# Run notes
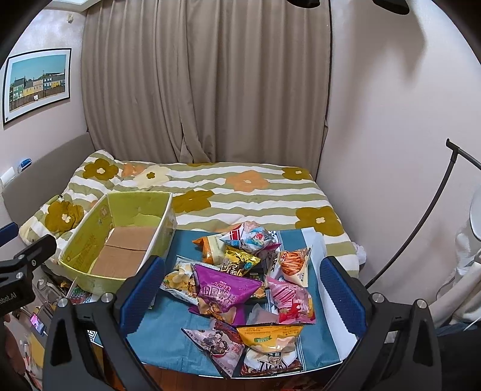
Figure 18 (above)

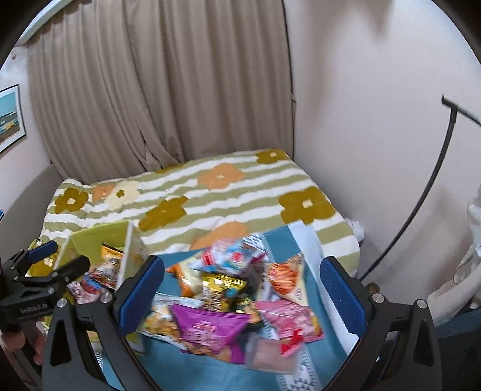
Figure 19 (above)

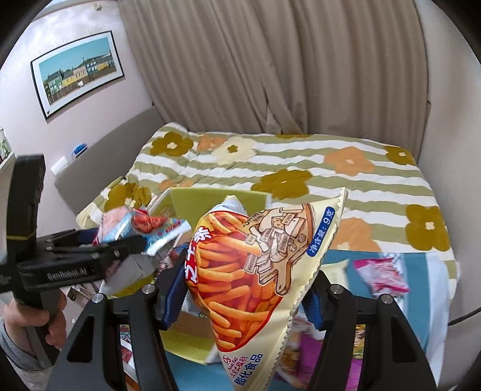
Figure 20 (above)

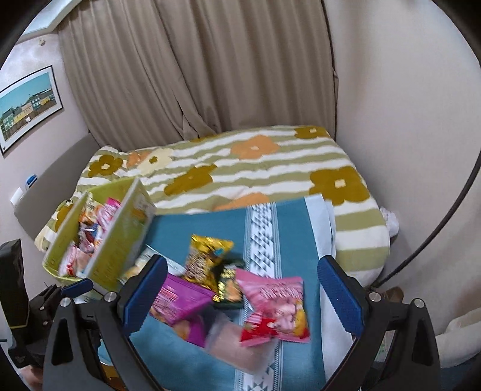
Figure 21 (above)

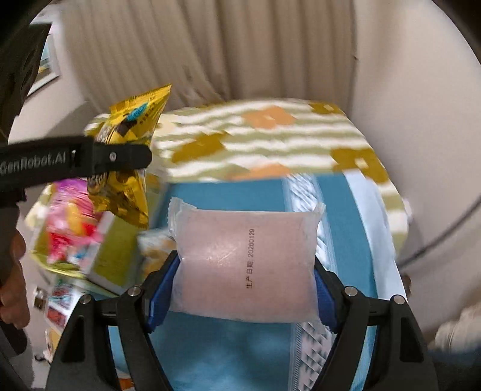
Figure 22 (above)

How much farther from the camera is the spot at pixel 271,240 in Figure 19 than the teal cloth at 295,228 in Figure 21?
10.0 cm
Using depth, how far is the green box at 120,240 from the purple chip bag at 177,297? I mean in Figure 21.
18.9 cm
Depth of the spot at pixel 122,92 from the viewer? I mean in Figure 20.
101.4 cm
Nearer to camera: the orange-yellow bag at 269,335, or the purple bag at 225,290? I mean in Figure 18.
The orange-yellow bag
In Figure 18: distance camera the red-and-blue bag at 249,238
39.6 cm
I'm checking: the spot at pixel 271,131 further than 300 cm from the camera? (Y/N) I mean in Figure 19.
N
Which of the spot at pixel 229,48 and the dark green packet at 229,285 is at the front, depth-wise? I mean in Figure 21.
The dark green packet at 229,285
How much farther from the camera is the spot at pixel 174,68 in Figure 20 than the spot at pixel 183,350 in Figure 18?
81.4 cm
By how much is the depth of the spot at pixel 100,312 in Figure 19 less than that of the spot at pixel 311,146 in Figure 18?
134.4 cm
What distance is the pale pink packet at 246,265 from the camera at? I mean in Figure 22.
10.3 cm
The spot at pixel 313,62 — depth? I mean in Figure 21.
89.6 cm
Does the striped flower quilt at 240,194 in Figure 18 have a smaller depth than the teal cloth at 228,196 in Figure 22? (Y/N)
N
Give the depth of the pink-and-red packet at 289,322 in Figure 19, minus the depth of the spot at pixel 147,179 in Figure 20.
-69.5 cm
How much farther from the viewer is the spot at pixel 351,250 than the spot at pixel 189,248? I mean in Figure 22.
13.9 cm
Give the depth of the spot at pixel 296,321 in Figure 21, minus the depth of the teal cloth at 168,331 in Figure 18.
-10.2 cm
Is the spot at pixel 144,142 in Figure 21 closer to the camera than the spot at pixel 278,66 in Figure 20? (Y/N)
N
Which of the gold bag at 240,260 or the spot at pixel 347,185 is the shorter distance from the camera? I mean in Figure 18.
The gold bag at 240,260
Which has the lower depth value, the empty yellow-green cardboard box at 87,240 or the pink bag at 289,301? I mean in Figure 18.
The pink bag
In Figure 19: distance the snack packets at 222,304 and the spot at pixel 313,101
113.5 cm
